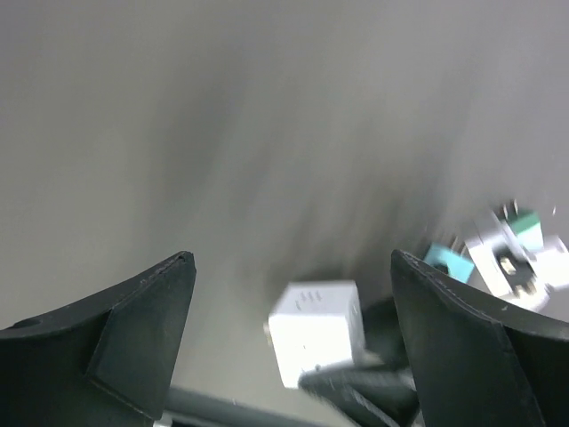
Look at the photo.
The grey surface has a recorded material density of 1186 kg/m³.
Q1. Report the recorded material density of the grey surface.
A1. The grey surface's recorded material density is 1186 kg/m³.

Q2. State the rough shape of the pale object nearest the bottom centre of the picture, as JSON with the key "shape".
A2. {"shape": "boxy"}

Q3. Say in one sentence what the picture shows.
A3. The picture shows a gripper's two black fingers above a grey surface with a few small, blurry white, teal and dark objects on it.

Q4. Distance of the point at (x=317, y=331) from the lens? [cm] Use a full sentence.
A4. The z-distance from the camera to the point at (x=317, y=331) is 24.8 cm.

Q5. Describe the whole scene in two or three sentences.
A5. Two black gripper fingers reach in from the bottom of the frame over a plain grey surface. A blurry white block-like object sits between them, with dark parts beside it. More white and teal pieces lie towards the right edge, while the rest of the surface is mostly empty.

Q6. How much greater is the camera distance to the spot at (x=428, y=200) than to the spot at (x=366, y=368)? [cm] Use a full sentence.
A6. The offset in depth of the spot at (x=428, y=200) relative to the spot at (x=366, y=368) is 10.8 cm.

